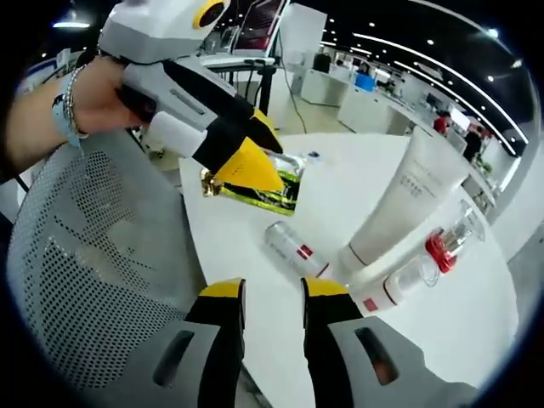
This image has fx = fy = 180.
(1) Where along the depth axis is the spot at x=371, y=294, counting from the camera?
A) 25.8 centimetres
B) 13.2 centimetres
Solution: B
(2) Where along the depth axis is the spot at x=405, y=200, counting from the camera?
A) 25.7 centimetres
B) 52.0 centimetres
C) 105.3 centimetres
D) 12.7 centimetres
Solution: D
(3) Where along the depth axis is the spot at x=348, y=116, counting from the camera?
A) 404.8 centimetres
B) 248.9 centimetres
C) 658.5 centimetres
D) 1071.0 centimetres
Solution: B
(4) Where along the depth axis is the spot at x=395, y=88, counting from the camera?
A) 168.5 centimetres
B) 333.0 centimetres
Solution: B
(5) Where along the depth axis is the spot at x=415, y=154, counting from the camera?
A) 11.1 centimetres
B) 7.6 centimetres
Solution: A
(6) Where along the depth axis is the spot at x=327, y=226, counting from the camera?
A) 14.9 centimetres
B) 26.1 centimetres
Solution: B
